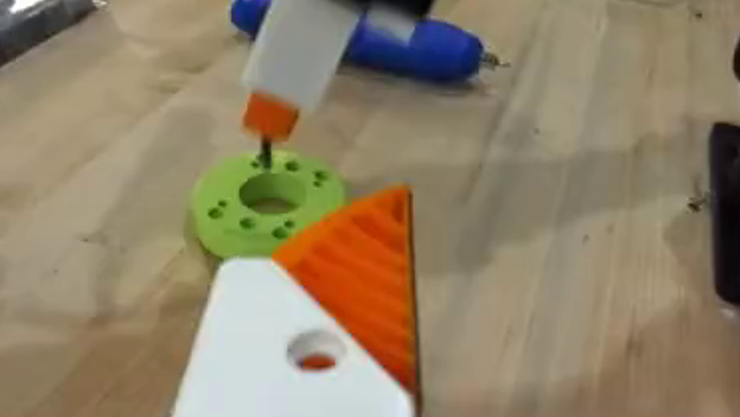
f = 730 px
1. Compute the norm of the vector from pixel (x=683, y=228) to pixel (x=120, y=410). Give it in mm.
345
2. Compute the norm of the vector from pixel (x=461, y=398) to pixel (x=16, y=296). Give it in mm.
224
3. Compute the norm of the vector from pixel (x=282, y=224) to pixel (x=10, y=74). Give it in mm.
271
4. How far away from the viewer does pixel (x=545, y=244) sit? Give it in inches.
17.1
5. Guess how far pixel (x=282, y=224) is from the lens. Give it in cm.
39.7
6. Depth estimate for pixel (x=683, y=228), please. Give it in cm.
45.9
